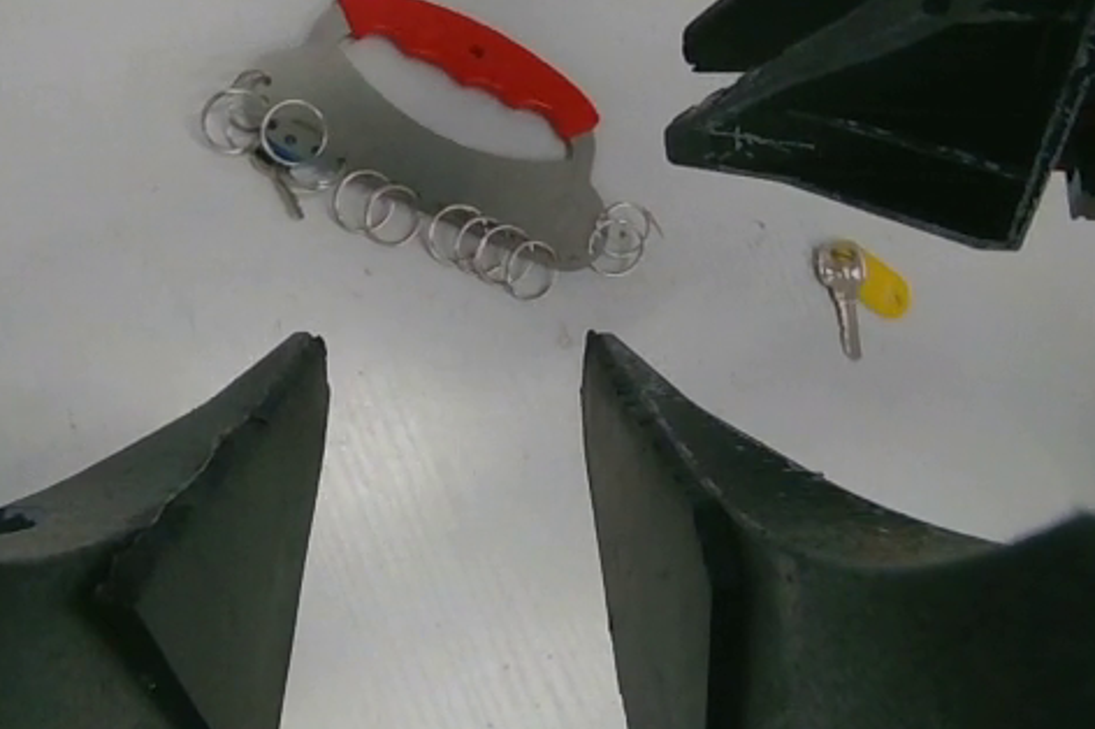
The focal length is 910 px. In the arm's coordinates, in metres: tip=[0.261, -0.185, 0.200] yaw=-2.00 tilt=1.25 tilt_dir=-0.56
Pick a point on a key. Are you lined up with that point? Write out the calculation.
Key: pixel (840, 258)
Where the gripper would land if it went straight down: (270, 457)
Offset right in the picture ≈ 0.250 m
Offset up in the picture ≈ 0.100 m
Picture right, in the arm's axes = (cos(yaw), sin(yaw)) = (cos(-2.00), sin(-2.00)) = (-0.416, -0.909)
Picture up, in the arm's axes = (-sin(yaw), cos(yaw)) = (0.909, -0.416)
Move = offset right · picture right + offset up · picture up = 0.250 · (-0.416, -0.909) + 0.100 · (0.909, -0.416) = (-0.013, -0.269) m
Target = tip + move = (0.261, -0.185) + (-0.013, -0.269) = (0.248, -0.454) m
Distance to move = √((-0.013)² + (-0.269)²) = 0.269 m
Lined up (within 0.02 m)? 0.269 ≥ 0.02, so no
